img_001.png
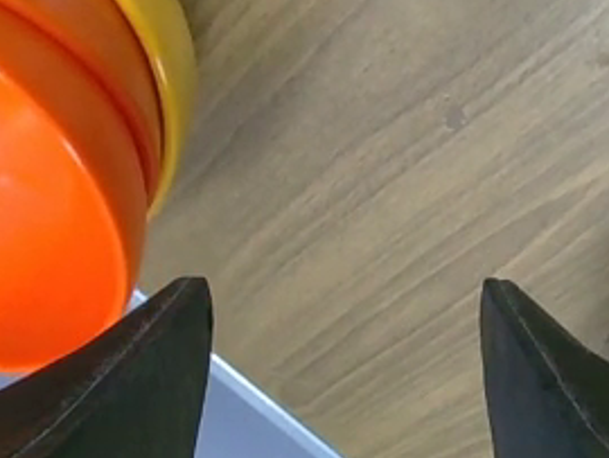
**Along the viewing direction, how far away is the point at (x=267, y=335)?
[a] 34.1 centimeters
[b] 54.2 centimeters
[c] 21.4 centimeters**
a

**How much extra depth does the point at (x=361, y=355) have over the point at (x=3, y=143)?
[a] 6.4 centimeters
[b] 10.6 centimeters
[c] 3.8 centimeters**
b

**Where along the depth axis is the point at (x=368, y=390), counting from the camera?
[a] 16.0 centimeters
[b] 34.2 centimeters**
b

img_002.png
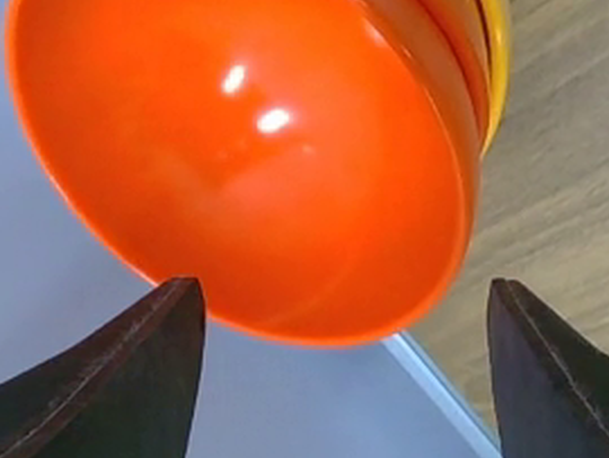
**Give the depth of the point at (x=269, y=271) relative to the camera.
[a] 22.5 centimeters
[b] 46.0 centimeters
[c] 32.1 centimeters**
a

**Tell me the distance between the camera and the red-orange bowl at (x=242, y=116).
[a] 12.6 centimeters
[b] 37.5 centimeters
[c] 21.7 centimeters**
c

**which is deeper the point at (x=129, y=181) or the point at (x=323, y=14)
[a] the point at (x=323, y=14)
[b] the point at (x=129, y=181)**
b

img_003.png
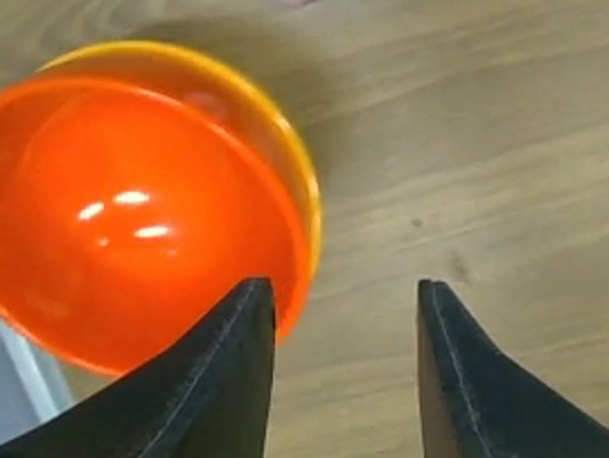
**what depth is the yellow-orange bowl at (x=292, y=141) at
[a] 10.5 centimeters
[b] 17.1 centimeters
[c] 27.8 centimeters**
c

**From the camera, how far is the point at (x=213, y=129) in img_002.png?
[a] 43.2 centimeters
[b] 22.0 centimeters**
b

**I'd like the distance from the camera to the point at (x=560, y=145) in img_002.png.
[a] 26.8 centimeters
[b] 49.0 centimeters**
a

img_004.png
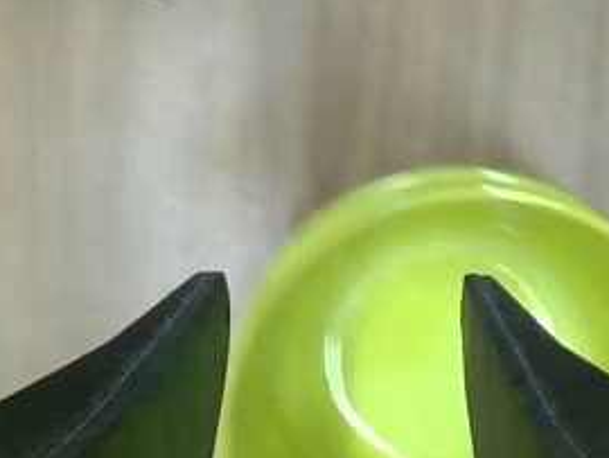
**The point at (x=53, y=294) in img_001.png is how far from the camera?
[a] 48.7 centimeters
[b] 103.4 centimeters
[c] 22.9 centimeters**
c

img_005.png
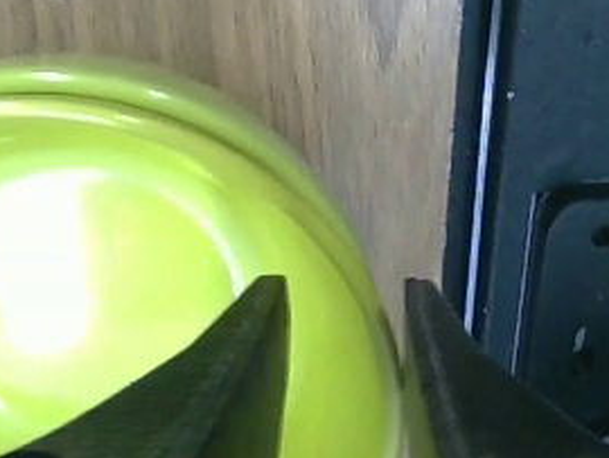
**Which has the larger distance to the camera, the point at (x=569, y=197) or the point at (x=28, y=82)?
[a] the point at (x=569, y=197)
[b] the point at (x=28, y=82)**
a

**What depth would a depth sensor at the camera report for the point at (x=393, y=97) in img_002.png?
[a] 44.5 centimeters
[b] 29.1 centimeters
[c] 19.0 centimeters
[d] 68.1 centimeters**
c

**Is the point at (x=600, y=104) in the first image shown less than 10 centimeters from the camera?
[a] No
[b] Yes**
a

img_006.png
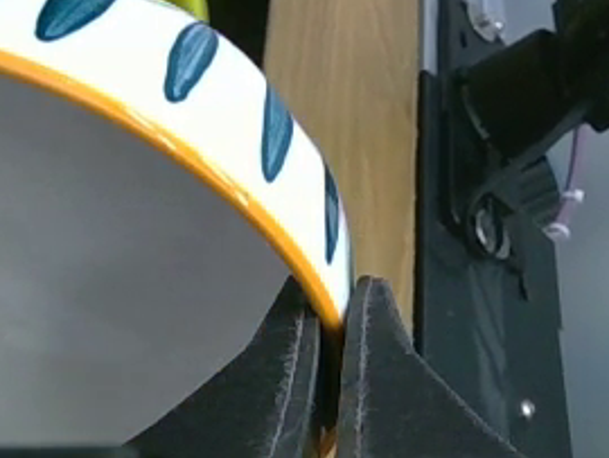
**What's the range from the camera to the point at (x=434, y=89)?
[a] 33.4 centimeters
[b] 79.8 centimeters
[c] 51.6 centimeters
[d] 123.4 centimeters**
c

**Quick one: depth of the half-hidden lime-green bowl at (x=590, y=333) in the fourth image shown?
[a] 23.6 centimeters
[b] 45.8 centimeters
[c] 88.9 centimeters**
a

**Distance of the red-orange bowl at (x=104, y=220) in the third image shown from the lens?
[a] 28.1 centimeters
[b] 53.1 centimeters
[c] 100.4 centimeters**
a

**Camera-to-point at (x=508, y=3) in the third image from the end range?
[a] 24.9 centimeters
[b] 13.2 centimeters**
a

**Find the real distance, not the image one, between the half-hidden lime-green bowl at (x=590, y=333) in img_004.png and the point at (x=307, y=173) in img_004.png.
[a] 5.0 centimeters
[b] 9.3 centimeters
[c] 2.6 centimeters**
b

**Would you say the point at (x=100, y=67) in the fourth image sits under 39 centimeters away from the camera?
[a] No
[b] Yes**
b

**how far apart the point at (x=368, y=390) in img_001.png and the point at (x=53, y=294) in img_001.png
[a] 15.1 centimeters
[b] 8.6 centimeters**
a

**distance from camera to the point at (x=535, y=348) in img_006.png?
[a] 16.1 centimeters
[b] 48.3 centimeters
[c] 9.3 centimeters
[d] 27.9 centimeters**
b

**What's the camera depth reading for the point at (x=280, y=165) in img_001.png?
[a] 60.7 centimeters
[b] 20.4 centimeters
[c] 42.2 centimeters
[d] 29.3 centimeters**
d

